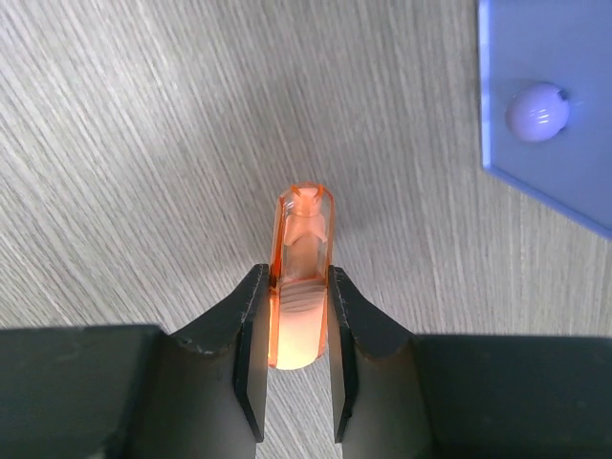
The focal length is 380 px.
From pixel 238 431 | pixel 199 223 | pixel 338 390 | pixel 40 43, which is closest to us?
pixel 238 431

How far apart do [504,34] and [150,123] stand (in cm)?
13.5

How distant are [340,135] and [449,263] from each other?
95 mm

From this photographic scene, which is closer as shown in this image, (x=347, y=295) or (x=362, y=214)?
(x=347, y=295)

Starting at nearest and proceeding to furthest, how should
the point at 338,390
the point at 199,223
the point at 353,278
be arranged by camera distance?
the point at 338,390, the point at 199,223, the point at 353,278

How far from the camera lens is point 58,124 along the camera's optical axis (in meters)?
0.130

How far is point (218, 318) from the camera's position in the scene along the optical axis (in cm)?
8.9

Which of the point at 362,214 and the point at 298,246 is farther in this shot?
the point at 362,214

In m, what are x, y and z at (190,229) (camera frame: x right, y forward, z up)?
(-0.049, 0.157, 0.000)

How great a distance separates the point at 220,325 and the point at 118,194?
8.8cm

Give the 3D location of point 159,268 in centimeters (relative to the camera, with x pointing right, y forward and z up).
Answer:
(-6.4, 16.2, -1.7)

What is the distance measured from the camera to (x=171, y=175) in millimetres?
146

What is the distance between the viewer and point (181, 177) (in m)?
0.147

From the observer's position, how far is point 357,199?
0.553ft

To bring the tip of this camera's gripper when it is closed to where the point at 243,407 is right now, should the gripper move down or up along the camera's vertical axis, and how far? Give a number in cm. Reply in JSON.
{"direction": "down", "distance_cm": 1.9}

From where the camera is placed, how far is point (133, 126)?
0.443 ft

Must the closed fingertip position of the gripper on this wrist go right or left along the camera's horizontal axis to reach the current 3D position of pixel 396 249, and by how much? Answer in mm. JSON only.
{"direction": "right", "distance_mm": 47}

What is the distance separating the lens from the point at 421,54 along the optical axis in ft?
0.480

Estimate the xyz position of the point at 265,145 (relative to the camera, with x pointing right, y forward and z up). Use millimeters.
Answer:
(-17, 149, 33)

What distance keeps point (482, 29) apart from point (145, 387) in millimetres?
165

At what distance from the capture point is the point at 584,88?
0.114m

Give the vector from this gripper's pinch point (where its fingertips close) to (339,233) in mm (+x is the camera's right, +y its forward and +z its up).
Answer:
(18, 25, 16)

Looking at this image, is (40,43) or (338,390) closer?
(338,390)

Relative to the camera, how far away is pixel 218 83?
0.135m

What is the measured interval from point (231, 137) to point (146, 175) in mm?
36

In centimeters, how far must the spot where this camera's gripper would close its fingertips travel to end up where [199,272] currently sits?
4.9
